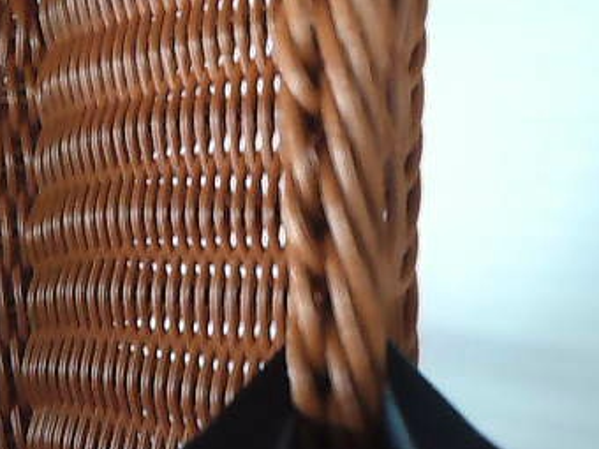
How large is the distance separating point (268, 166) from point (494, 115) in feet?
0.546

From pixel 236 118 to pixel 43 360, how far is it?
0.335 feet

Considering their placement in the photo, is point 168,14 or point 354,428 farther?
point 168,14

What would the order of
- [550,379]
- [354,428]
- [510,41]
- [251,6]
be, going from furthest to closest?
[510,41] > [550,379] > [251,6] > [354,428]

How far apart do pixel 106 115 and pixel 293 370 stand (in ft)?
0.460

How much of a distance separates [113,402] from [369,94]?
0.141 meters

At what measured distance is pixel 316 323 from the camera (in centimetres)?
10.8

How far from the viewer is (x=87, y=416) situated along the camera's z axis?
0.224 m

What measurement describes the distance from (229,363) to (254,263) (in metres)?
0.025

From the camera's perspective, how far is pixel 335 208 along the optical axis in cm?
10.7

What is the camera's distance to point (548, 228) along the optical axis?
29.3 centimetres

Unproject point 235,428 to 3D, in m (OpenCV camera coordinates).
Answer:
(-0.008, 0.025, 0.099)

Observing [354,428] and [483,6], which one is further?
[483,6]

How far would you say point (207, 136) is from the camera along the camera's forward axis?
0.199 meters

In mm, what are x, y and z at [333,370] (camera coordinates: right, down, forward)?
(5, 20, 107)

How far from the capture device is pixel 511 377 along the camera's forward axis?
28.4 cm

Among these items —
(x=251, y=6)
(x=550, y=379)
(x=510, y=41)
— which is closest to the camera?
(x=251, y=6)

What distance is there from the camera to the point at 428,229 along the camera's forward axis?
0.324 metres

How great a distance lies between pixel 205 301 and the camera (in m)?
0.197

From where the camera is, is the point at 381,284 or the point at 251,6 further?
the point at 251,6

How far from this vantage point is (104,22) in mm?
230

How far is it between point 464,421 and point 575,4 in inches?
10.36

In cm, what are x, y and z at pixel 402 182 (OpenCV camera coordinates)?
(1.6, -0.6, 11.9)
